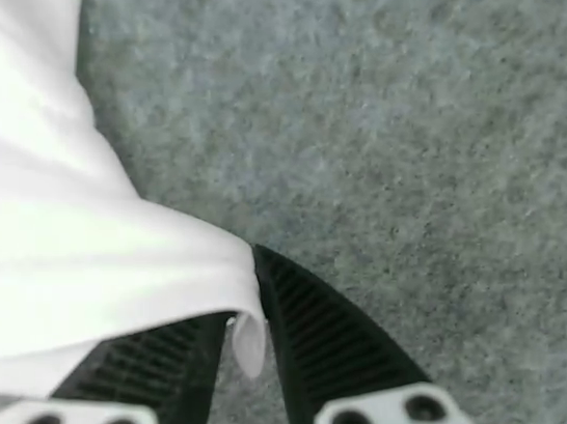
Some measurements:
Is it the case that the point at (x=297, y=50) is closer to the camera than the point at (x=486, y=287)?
yes
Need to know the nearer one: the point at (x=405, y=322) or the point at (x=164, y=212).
the point at (x=164, y=212)
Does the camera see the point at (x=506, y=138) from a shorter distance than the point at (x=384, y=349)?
no
